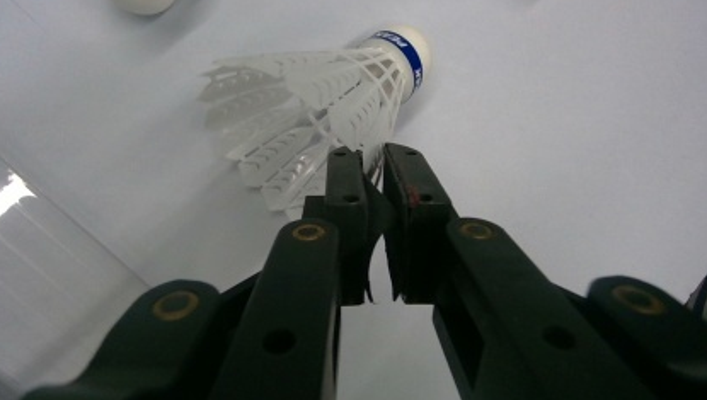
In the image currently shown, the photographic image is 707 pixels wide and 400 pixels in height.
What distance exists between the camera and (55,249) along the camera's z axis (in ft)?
0.406

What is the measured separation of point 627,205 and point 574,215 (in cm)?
3.1

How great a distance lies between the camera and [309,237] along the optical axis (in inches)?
2.99

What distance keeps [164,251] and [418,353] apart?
0.349 ft

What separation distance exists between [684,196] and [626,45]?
0.264 ft

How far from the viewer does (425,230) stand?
0.084m

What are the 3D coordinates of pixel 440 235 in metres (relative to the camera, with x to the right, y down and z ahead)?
(0.019, 0.008, 0.083)

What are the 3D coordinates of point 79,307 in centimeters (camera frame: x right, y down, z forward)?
(-9.4, 3.7, 12.5)

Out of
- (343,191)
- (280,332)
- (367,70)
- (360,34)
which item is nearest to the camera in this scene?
(280,332)

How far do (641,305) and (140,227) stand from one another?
5.55 inches

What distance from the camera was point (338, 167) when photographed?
99 mm

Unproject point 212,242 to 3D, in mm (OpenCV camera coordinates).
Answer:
(-52, 16, 135)

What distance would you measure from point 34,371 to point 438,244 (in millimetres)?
139

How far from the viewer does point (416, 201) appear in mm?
84

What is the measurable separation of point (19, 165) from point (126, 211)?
36 millimetres

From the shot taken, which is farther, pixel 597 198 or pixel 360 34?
pixel 597 198

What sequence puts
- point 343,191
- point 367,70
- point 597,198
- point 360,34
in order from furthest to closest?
point 597,198
point 360,34
point 367,70
point 343,191

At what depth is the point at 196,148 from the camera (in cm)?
13.4

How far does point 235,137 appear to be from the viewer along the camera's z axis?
0.426ft

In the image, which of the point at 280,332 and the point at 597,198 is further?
the point at 597,198

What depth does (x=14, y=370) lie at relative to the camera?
121 millimetres

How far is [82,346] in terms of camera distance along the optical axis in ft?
0.411

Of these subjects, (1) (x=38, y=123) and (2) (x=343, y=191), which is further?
(1) (x=38, y=123)
